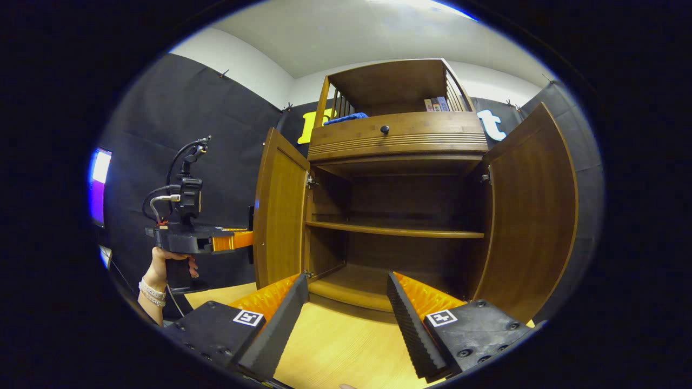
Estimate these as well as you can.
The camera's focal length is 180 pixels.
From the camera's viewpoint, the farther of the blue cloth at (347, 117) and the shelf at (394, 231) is the blue cloth.
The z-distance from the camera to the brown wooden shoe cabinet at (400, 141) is 439 mm.
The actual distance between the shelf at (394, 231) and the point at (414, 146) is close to 266 mm.
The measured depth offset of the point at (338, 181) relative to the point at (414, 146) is 317 mm.
